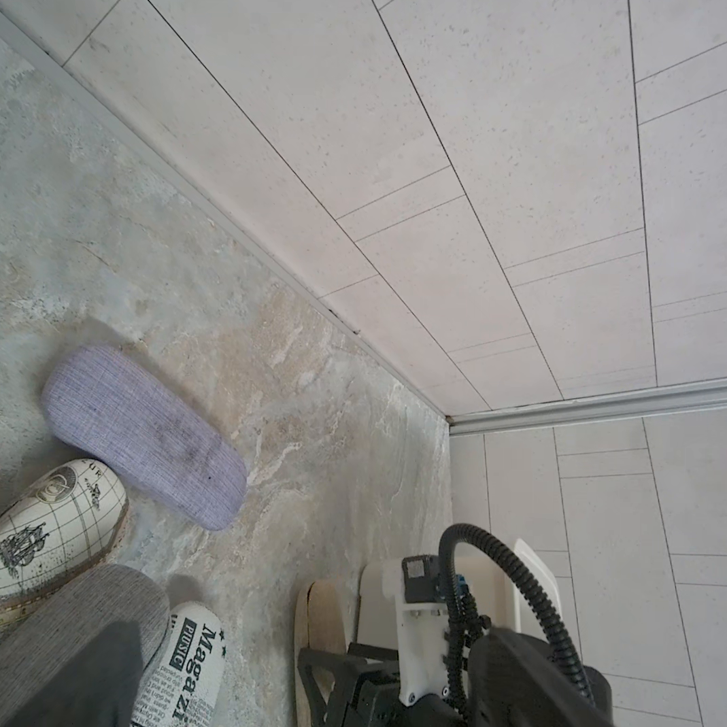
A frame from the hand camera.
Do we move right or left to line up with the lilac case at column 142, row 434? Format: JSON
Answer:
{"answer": "left"}
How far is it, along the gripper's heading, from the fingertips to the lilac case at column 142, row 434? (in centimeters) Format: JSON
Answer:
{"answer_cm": 17.2}
